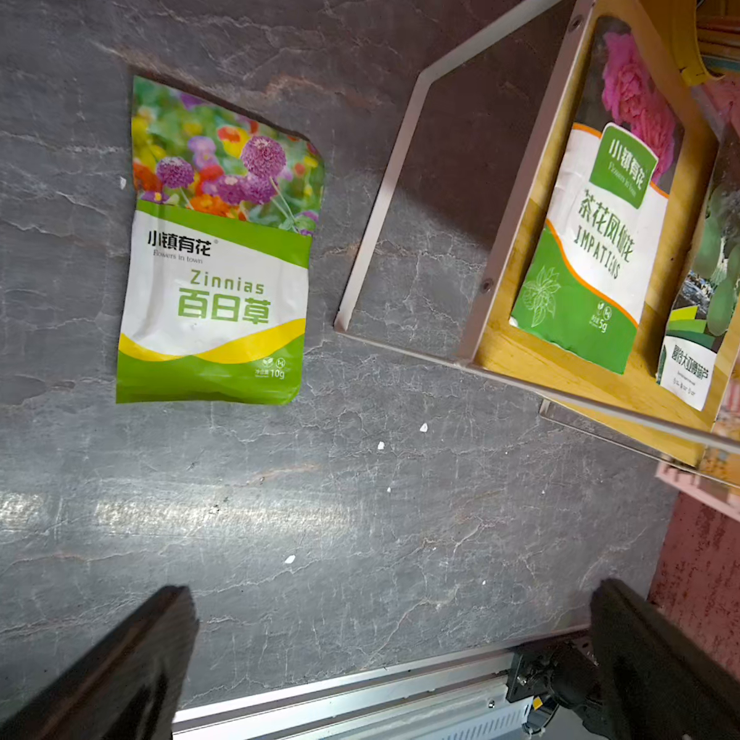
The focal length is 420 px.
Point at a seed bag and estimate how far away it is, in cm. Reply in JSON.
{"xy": [229, 178], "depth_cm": 26.7}
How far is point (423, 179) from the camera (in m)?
0.351
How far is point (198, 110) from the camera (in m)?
0.249
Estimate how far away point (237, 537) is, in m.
0.319
